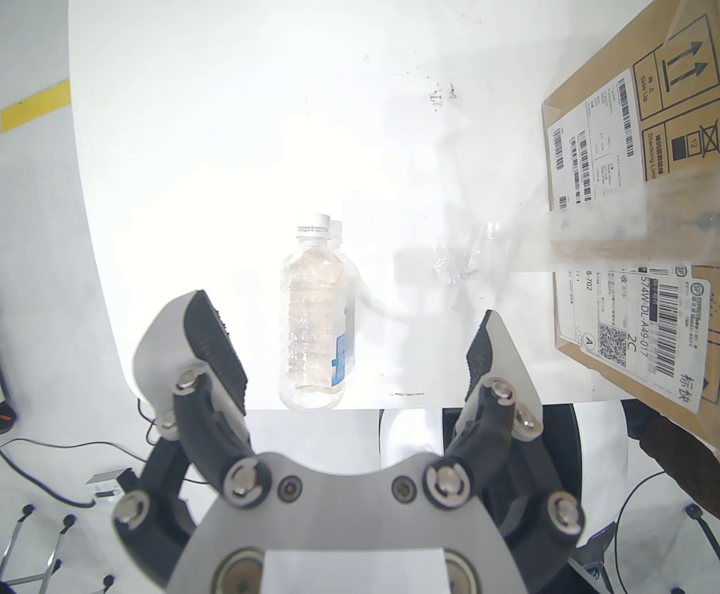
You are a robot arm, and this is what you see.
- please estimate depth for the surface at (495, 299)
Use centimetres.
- 27.4 centimetres
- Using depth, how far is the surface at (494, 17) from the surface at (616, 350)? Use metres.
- 0.314 metres
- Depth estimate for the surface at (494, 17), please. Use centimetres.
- 22.5 centimetres
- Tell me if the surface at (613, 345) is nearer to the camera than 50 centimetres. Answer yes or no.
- Yes
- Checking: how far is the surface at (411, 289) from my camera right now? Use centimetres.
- 28.1 centimetres
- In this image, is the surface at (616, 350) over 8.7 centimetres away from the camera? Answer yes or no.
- Yes
